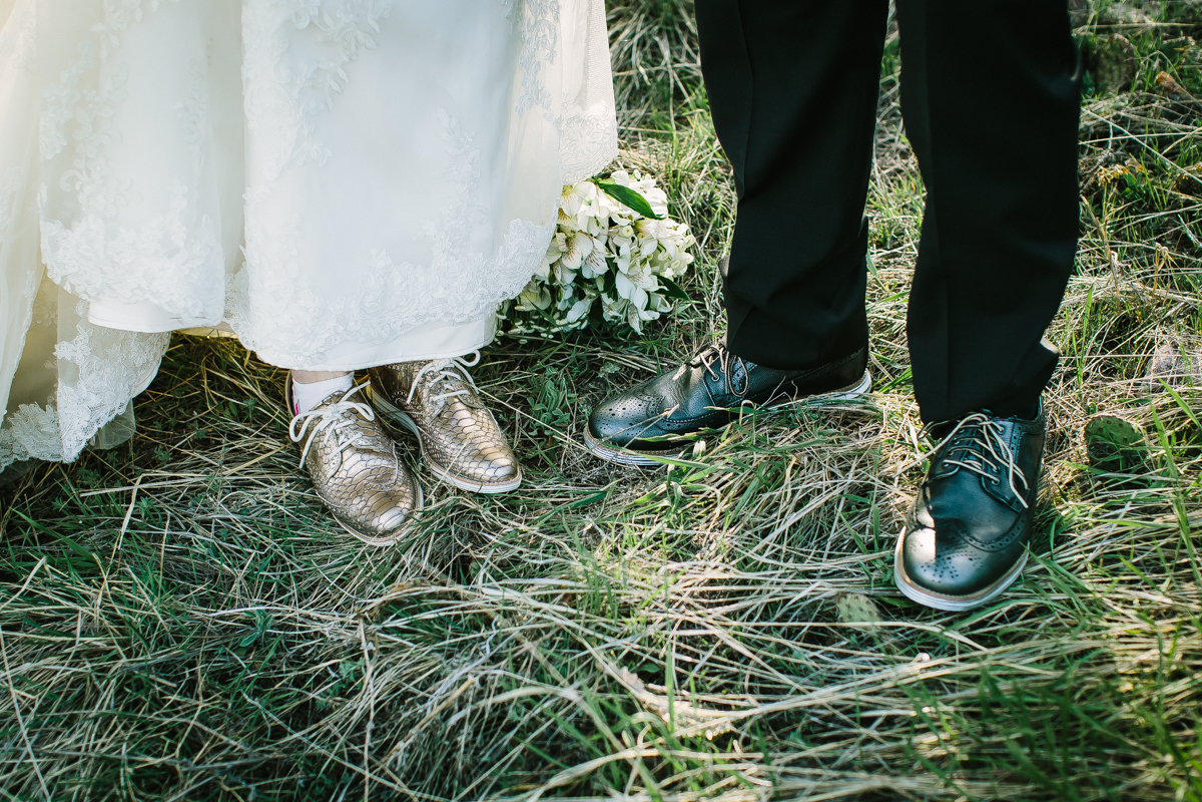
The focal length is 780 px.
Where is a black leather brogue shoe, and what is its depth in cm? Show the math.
Location: (709, 401)
Edge pixels: (584, 432), (865, 362)
Size in the image = √((865 - 584)² + (432 - 362)²) = 290 px
Real size ≈ 28.4 cm
Distance = focal length · real size / size in the image = 780 · 28.4 / 290 = 76.4 cm
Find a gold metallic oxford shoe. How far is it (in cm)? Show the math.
Location: (356, 466)
Edge pixels: (289, 377), (399, 537)
Size in the image = √((399 - 289)² + (537 - 377)²) = 194 px
Real size ≈ 17.9 cm
Distance = focal length · real size / size in the image = 780 · 17.9 / 194 = 72.0 cm
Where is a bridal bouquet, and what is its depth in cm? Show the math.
Location: (605, 260)
Edge pixels: (518, 335), (665, 207)
Size in the image = √((665 - 518)² + (335 - 207)²) = 195 px
Real size ≈ 21.2 cm
Distance = focal length · real size / size in the image = 780 · 21.2 / 195 = 84.8 cm
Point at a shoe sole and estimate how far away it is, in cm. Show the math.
Location: (675, 450)
Edge pixels: (589, 452), (870, 385)
Size in the image = √((870 - 589)² + (452 - 385)²) = 289 px
Real size ≈ 28.0 cm
Distance = focal length · real size / size in the image = 780 · 28.0 / 289 = 75.6 cm
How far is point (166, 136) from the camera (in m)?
0.595
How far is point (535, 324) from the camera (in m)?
0.883
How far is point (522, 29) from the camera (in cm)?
68.1
